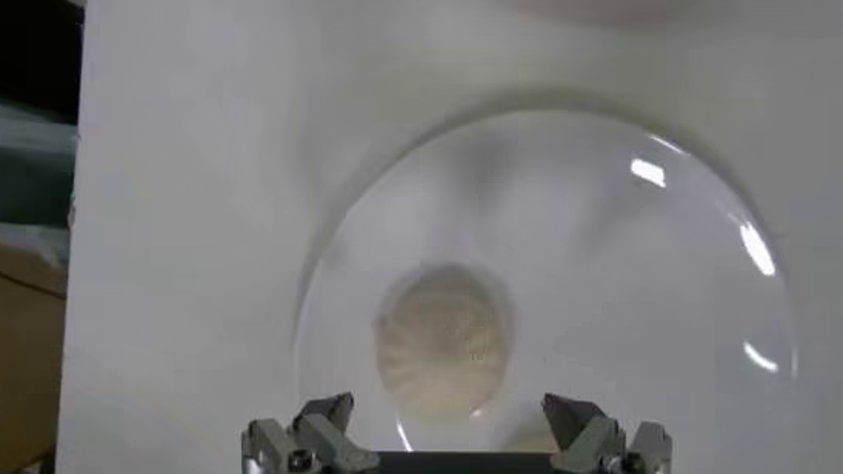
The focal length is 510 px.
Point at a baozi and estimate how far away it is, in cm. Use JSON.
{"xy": [443, 342], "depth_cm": 32.2}
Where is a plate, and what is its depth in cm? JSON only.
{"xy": [620, 231], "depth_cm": 32.4}
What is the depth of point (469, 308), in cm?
32.2
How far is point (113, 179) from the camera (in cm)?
31.5
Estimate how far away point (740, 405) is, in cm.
33.3
